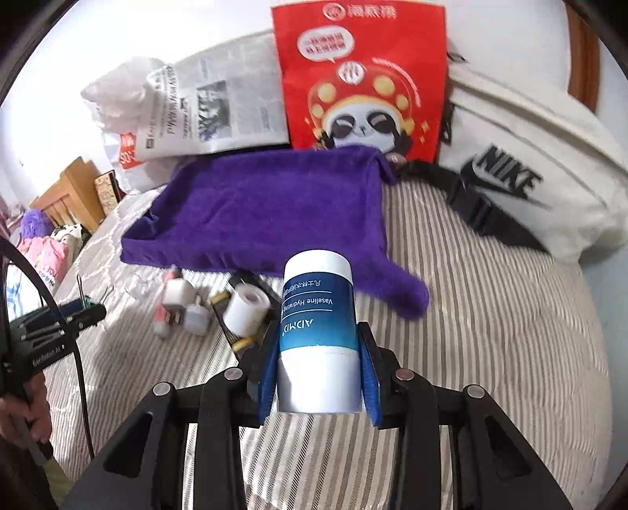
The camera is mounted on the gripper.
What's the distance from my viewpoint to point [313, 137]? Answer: about 32.8 cm
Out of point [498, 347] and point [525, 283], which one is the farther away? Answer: point [525, 283]
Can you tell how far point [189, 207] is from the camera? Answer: about 32.7 cm
